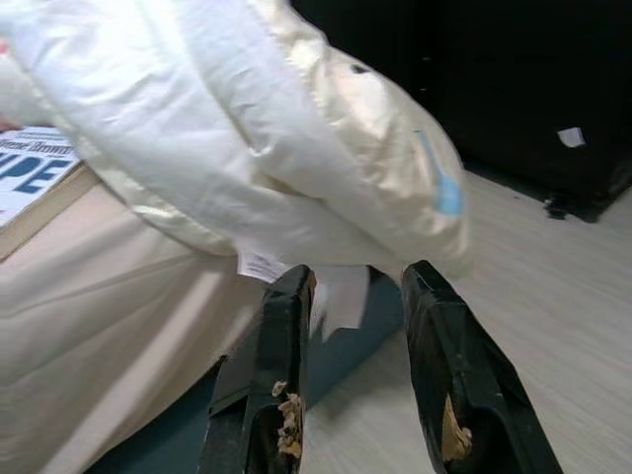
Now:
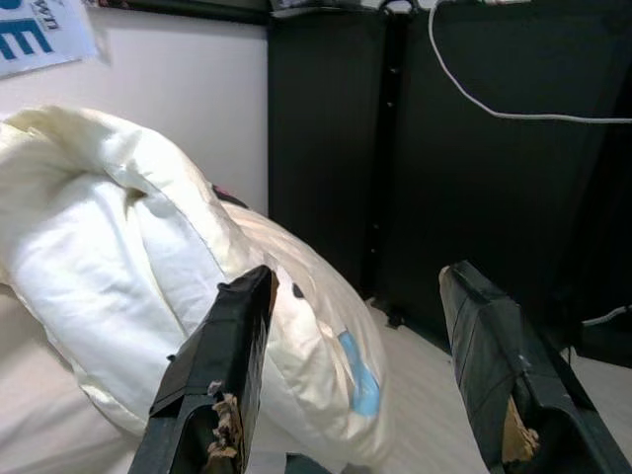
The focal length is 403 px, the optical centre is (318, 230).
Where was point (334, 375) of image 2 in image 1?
[414, 160]
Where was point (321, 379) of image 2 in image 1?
[401, 162]
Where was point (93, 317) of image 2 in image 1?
[133, 120]
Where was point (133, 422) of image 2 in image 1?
[204, 234]
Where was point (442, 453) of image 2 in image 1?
[515, 282]
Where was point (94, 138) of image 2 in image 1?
out of view
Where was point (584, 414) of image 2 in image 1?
on the gripper
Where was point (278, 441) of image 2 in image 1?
[357, 249]
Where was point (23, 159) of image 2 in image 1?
out of view
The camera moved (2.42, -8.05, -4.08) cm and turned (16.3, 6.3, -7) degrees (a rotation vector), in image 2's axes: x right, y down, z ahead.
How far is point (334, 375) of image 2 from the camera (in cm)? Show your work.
Match in image 1: (414, 160)
Lens distortion: small
Corrected for the turn = (414, 160) rotated by (-16.3, -6.3, 7) degrees = (368, 285)
Parallax in y = 285 - 375 = -90 px
Pixels from centre = 285 - 230 = 55 px
Depth = (focal length * move down - pixels from centre * move ahead) / parallax = (403 * (-8.05) - 55 * (-4.08)) / (-90) = (-3244.15 - (-224.4)) / (-90) = -3019.75 / (-90) = 33.6 cm
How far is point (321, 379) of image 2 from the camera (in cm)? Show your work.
Match in image 1: (401, 162)
Lens distortion: small
Corrected for the turn = (401, 162) rotated by (-16.3, -6.3, 7) degrees = (356, 285)
Parallax in y = 285 - 379 = -94 px
Pixels from centre = 285 - 230 = 55 px
Depth = (focal length * move down - pixels from centre * move ahead) / parallax = (403 * (-8.05) - 55 * (-4.08)) / (-94) = (-3244.15 - (-224.4)) / (-94) = -3019.75 / (-94) = 32.1 cm
